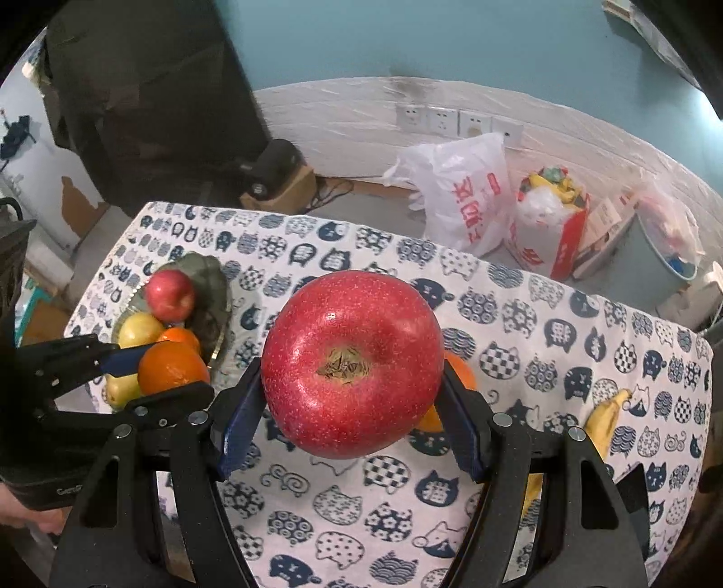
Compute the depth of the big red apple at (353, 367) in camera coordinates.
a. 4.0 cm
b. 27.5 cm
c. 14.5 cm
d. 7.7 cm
d. 7.7 cm
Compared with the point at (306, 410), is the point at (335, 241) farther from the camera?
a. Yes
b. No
a. Yes
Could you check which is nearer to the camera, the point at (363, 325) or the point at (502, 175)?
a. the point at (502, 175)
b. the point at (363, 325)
b. the point at (363, 325)
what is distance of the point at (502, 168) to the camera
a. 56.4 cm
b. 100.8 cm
a. 56.4 cm
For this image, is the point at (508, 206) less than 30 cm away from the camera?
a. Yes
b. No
b. No
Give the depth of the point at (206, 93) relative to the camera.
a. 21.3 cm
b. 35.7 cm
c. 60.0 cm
c. 60.0 cm
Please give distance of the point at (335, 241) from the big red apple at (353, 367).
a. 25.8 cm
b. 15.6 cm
a. 25.8 cm
